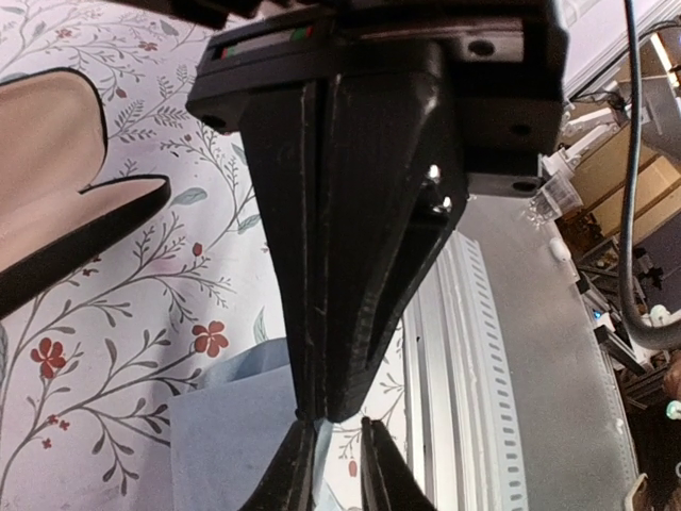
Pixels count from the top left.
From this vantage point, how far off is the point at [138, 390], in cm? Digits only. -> 12.4
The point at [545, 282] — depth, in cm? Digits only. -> 47.8
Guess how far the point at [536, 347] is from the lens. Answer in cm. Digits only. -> 34.7
